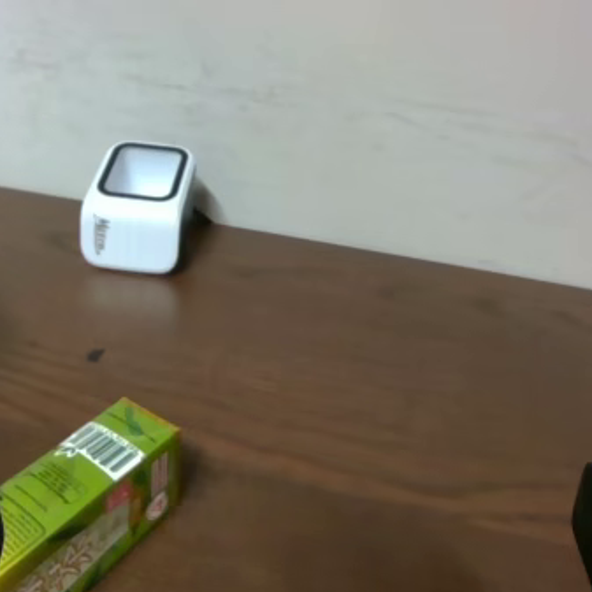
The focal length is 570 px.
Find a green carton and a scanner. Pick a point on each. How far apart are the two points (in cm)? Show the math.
Green carton: pixel (93, 498), depth ≈ 22.3 cm
Scanner: pixel (137, 209), depth ≈ 47.5 cm
Difference in the image plane ≈ 16.5 cm
Depth difference = 47.5 − 22.3 = 25.2 cm
Total distance = √(difference in the image plane² + depth difference²) = √(16.5² + 25.2²) = 30.1 cm
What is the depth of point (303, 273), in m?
0.534
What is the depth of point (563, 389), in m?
0.415
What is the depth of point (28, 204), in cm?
61.4
